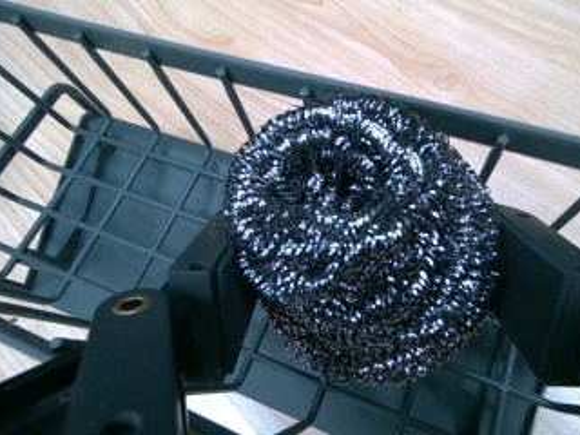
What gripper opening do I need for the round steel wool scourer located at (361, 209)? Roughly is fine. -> 5 centimeters, roughly.
